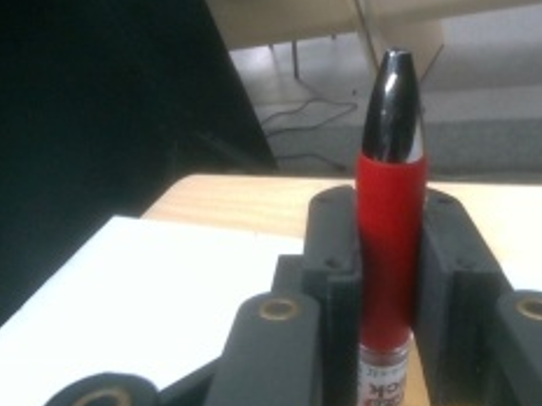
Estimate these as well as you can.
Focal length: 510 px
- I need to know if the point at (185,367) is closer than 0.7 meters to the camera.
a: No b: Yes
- b
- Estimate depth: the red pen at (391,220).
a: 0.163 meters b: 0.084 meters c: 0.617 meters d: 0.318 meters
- b
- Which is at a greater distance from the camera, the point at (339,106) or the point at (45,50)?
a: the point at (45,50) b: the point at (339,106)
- b
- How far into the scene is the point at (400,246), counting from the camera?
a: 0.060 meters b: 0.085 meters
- b
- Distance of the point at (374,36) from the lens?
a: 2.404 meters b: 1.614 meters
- b
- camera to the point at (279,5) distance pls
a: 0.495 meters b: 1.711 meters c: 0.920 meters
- b
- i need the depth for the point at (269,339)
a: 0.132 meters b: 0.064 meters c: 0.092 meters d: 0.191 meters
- b
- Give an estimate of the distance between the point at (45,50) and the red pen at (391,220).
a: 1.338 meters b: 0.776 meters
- a
